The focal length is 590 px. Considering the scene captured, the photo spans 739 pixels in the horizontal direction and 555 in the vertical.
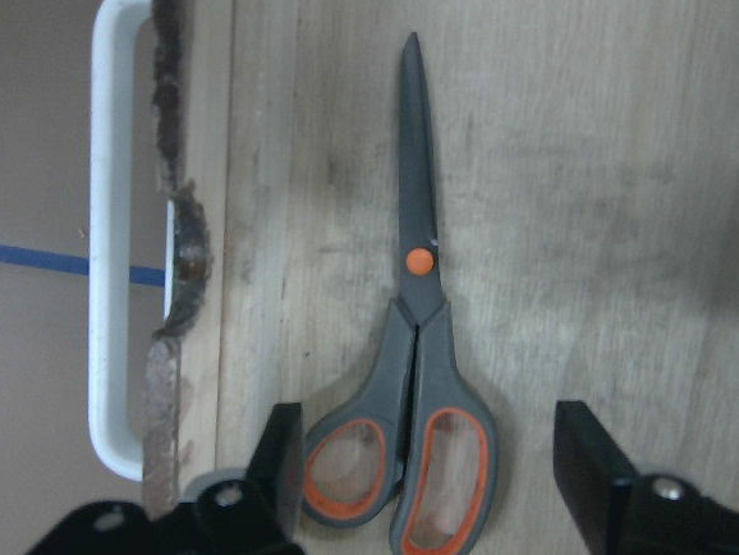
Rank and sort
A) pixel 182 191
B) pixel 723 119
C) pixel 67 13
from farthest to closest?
pixel 67 13, pixel 723 119, pixel 182 191

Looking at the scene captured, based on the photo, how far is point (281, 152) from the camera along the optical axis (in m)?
0.209

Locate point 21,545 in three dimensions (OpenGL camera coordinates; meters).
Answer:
(-0.202, -0.155, -0.345)

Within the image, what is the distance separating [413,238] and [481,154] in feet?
0.129

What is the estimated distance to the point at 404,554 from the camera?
0.219m

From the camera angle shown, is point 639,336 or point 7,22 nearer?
point 639,336

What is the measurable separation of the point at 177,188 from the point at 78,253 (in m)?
0.201

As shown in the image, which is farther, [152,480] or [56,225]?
[56,225]

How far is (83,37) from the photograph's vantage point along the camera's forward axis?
12.58 inches

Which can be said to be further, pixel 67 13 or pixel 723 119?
pixel 67 13

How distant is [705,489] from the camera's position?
0.217 m

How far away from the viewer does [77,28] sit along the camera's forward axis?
31.9 cm

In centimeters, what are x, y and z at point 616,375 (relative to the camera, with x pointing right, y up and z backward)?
(9.1, -3.6, -21.6)

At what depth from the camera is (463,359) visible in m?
0.221

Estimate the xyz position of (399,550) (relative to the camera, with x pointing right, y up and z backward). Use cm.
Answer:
(1.1, -10.2, -22.0)

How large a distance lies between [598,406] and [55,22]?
0.329 metres

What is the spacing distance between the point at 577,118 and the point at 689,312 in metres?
0.082

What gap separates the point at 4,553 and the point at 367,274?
29.3 cm

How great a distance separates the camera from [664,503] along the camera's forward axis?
102 mm

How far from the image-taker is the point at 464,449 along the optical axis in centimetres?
22.4

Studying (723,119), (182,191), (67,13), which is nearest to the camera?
(182,191)

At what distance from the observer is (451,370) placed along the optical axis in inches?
8.44

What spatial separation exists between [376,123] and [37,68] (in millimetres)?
217
